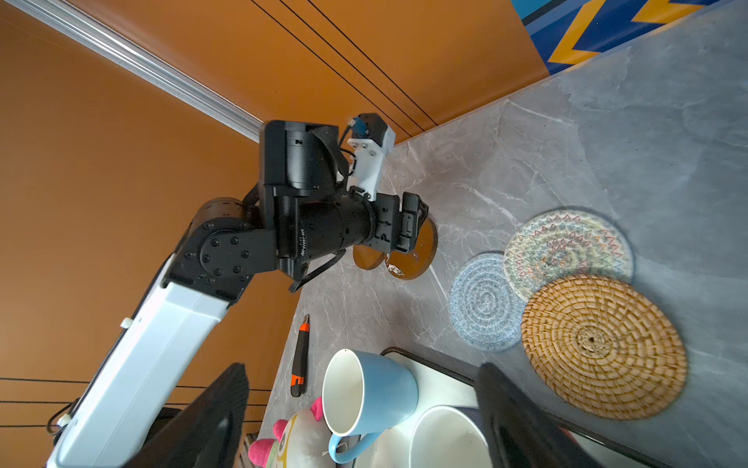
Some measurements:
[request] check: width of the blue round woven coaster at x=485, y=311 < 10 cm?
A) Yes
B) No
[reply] A)
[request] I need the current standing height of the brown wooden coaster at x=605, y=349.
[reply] 1.6 cm
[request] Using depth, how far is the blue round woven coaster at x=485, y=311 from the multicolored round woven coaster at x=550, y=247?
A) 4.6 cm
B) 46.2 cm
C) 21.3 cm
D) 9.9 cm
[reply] D)
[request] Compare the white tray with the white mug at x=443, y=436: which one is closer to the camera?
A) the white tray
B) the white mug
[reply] B)
